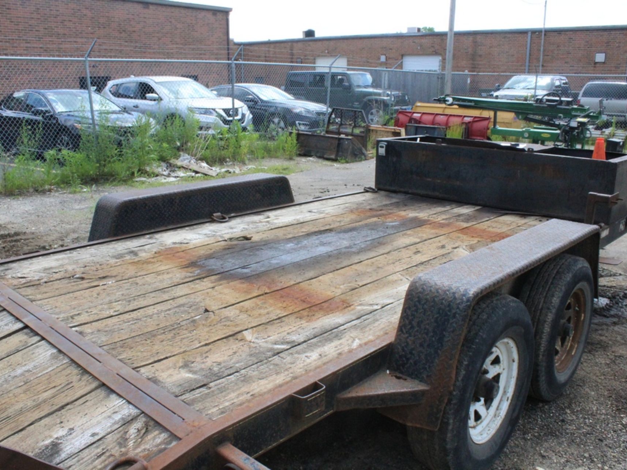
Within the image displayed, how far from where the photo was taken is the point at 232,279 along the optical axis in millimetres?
3092

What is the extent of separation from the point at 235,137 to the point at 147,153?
218 cm

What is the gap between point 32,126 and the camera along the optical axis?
10.6m

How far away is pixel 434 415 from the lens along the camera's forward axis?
2.22 meters

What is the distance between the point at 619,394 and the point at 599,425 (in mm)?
410

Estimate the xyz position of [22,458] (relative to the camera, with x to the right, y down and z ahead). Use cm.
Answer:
(-73, 56, 150)

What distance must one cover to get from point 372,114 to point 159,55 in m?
12.9

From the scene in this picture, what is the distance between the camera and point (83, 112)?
10.1 m

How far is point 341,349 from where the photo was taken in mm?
2321

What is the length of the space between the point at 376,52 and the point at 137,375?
3569 cm

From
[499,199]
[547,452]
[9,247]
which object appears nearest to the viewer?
[547,452]

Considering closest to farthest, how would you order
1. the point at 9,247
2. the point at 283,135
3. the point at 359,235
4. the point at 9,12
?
the point at 359,235 → the point at 9,247 → the point at 283,135 → the point at 9,12

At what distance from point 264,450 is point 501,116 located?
1513 centimetres

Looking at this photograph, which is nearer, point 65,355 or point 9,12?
point 65,355

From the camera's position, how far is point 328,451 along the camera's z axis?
9.50ft

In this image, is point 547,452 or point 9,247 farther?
point 9,247

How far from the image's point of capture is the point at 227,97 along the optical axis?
1521cm

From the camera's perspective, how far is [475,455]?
99.3 inches

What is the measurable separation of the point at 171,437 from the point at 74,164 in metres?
8.61

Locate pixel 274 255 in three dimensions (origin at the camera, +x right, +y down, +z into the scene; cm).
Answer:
(-23, 12, 352)

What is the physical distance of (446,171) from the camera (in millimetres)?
5049

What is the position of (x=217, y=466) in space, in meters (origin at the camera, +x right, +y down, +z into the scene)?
(-0.27, 0.66, 1.71)
